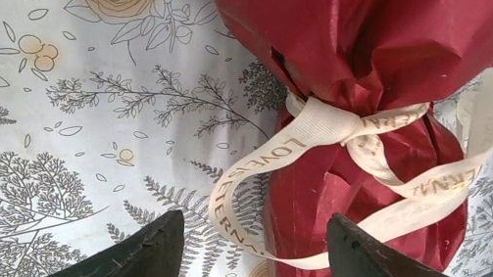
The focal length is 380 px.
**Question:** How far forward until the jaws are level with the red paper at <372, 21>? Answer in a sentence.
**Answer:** Counting only the direction the gripper points, the red paper at <372, 21> is ahead of the jaw tips by 5.1cm.

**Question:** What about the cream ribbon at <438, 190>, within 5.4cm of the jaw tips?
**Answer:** no

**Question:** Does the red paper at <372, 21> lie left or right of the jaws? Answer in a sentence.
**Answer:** From the hand's current position, the red paper at <372, 21> is to the right.

